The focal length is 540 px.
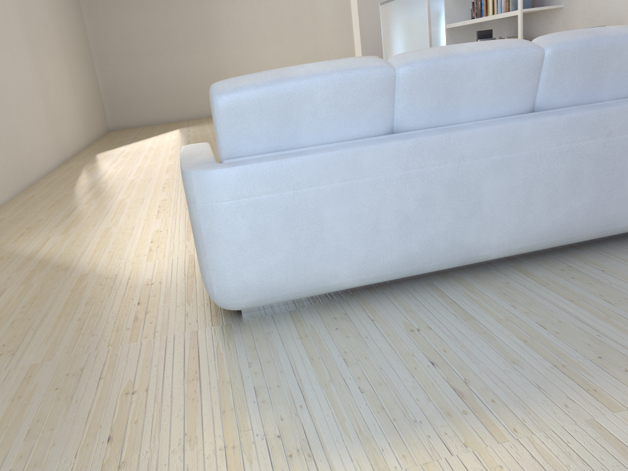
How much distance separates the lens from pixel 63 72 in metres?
8.05

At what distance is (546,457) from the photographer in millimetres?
1163

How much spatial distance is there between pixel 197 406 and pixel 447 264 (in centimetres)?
107

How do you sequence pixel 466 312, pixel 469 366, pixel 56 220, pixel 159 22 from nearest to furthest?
pixel 469 366 → pixel 466 312 → pixel 56 220 → pixel 159 22

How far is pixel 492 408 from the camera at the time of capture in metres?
1.34

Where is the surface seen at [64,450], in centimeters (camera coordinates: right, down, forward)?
(-63, 55, 138)

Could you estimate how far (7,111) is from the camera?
17.5ft

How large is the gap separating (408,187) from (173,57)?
10.5 meters

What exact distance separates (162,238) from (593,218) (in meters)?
2.22

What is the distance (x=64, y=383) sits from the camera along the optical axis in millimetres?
1702

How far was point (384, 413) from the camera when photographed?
1373mm

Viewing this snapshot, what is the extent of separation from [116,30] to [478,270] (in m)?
10.7

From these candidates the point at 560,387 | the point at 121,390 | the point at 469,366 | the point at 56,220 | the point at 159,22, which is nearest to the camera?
the point at 560,387

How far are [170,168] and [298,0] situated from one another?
24.3 ft

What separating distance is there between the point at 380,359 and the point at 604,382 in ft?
1.93

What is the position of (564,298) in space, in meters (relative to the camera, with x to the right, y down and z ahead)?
(0.85, 0.21, 1.85)

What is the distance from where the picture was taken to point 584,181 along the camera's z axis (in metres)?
2.07

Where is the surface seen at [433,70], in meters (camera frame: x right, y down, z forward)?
(0.42, -0.57, 1.90)

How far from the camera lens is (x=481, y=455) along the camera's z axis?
3.91 feet

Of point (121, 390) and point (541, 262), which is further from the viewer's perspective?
point (541, 262)

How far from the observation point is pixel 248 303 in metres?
1.93

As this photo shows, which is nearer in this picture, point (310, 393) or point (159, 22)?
point (310, 393)

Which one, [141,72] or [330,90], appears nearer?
[330,90]
